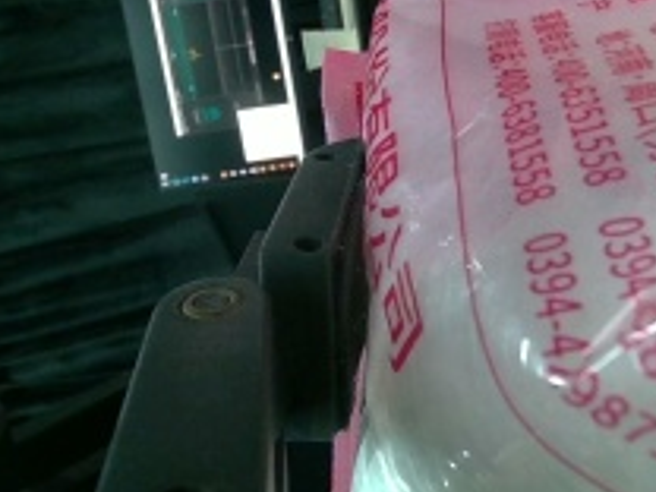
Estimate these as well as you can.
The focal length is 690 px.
[request] What's the camera's distance to the lit monitor near (x=216, y=55)?
[reply] It's about 6.0 ft away.
[request] What's the camera's distance to the spot at (x=216, y=111)?
[reply] It's about 6.2 ft away.
[request] What's the camera's distance to the spot at (x=67, y=99)?
[reply] It's about 7.1 ft away.
[request] What's the camera's distance to the spot at (x=178, y=121)?
[reply] It's about 6.3 ft away.
[request] What's the camera's distance to the spot at (x=52, y=332)?
[reply] It's about 7.9 ft away.
[request] What's the camera's distance to the spot at (x=58, y=222)?
[reply] It's about 7.5 ft away.
[request] What's the 3D distance the spot at (x=178, y=121) to the lit monitor near (x=216, y=55)?
[reply] Straight line: 0.7 ft.
